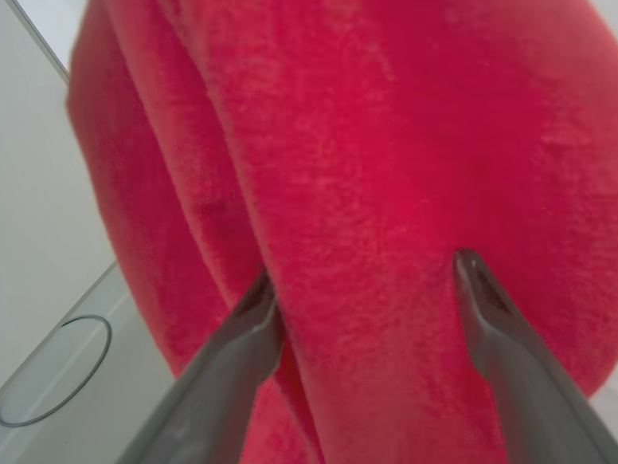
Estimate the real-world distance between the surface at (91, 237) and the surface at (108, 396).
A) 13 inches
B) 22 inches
A
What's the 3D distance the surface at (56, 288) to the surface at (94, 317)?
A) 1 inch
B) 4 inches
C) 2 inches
B
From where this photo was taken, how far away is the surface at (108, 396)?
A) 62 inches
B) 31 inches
B
